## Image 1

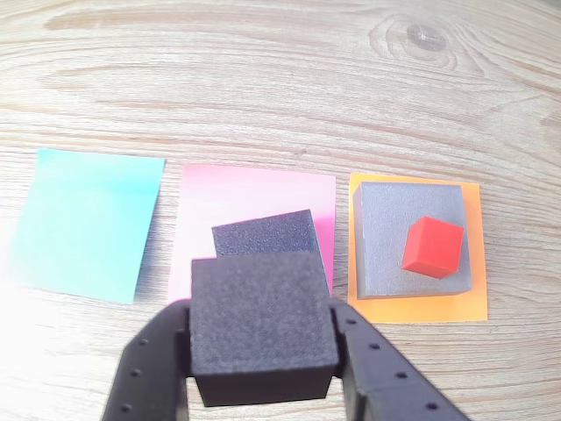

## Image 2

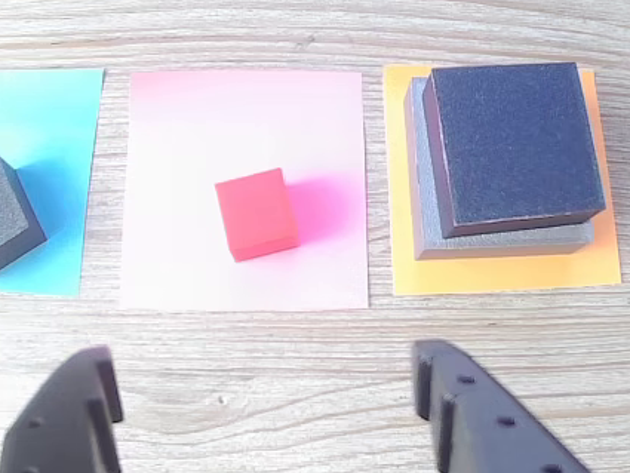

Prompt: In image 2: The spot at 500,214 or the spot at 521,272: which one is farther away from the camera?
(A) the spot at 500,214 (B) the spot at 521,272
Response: B

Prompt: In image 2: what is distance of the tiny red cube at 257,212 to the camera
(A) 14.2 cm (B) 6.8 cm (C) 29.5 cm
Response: C

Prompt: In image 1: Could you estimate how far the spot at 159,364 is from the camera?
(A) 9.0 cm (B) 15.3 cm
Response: A

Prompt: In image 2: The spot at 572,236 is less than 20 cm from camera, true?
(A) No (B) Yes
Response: A

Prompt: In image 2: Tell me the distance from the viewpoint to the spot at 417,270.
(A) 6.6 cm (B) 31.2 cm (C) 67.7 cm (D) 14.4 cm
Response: B

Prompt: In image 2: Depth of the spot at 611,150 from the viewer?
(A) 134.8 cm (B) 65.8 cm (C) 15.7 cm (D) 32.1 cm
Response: D

